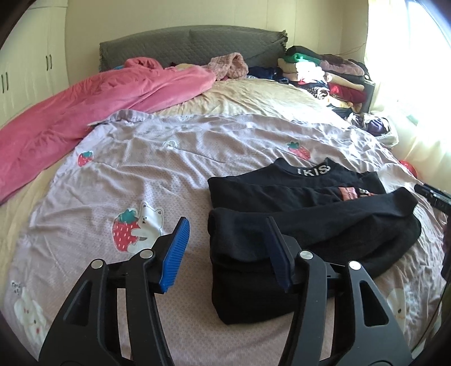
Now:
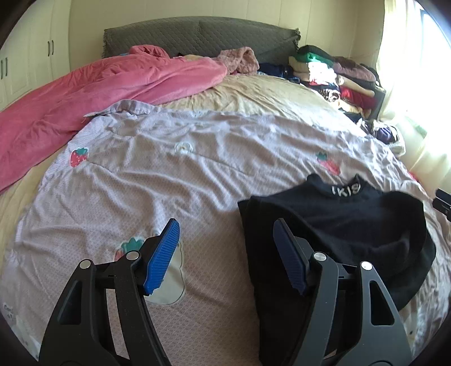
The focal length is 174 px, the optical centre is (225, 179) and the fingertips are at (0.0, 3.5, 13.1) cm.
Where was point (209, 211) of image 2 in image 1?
[186, 189]
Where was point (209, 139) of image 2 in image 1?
[191, 137]
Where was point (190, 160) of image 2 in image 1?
[174, 153]
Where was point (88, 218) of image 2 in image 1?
[93, 200]
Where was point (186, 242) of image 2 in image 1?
[166, 210]
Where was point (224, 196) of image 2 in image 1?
[199, 178]
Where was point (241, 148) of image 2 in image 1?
[217, 142]
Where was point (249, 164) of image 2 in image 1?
[222, 154]
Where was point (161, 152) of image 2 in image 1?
[152, 149]
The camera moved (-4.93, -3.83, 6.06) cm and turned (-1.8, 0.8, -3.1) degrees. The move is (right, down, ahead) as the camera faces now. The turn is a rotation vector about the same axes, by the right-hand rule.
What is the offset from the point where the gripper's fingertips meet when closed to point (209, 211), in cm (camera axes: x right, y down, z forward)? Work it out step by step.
Match in image 1: (186, 189)
Lens distortion: small
Without the rotation = (186, 189) rotated by (1.8, -0.8, 3.1) degrees = (183, 181)
Disparity in y = 181 − 211 = -30 px
Pixels from centre = 181 − 179 = 2 px
Depth = (focal length × move down − pixels from centre × move ahead) / disparity = (174 × (-3.83) − 2 × 6.06) / (-30) = (-666.42 − 12.12) / (-30) = -678.54 / (-30) = 22.6 cm
Right of the camera = (x − centre x) × depth / focal length = (209 − 225) × 22.6 / 174 = -2.1 cm
Down from the camera = (y − centre y) × depth / focal length = (211 − 179) × 22.6 / 174 = 4.2 cm
Offset = (right, down, depth) − fingertips = (-2.1, 4.2, 22.6) − (0.0, 3.5, 13.1) = (-2.1, 0.7, 9.5) cm
Between the fingers? no
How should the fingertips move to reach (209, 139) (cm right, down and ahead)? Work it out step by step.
Match in image 1: (191, 137)
Lens distortion: too large to triangulate
Estimated depth ≈ 32.7 cm
Right of the camera ≈ -3.0 cm
Down from the camera ≈ -7.8 cm
Offset = (right, down, depth) − fingertips = (-3.0, -7.8, 32.7) − (0.0, 3.5, 13.1) = (-3.0, -11.3, 19.6) cm
Between the fingers? no
